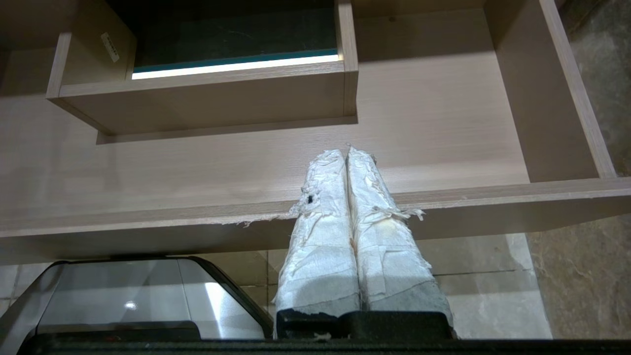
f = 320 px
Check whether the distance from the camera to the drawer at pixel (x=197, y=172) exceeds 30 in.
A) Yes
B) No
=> B
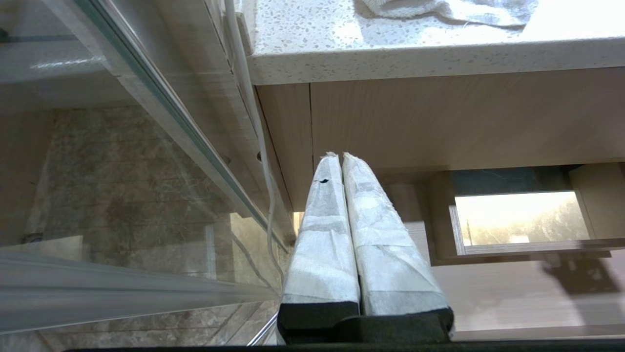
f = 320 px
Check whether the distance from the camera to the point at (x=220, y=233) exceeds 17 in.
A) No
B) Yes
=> B
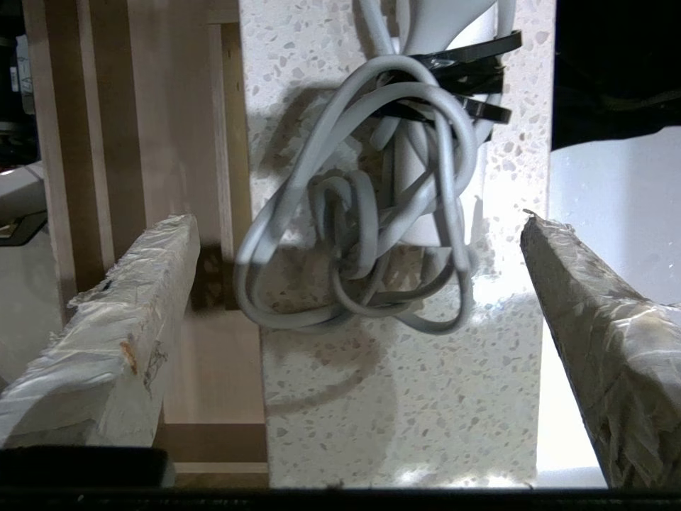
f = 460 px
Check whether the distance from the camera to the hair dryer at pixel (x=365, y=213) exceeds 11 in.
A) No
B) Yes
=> A
